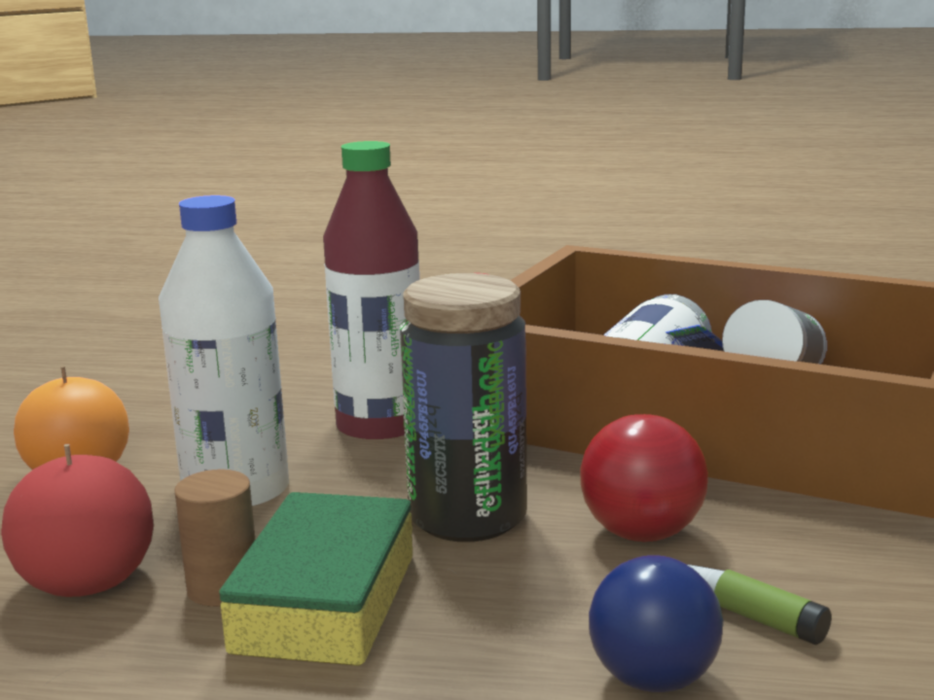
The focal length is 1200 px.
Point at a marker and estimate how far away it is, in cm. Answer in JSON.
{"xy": [769, 605], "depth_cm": 54.7}
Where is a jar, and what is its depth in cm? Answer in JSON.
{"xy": [464, 405], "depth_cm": 60.5}
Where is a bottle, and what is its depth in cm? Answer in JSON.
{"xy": [368, 293], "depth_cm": 73.4}
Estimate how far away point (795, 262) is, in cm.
113.0
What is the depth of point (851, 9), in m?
3.32
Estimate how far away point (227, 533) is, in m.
0.57
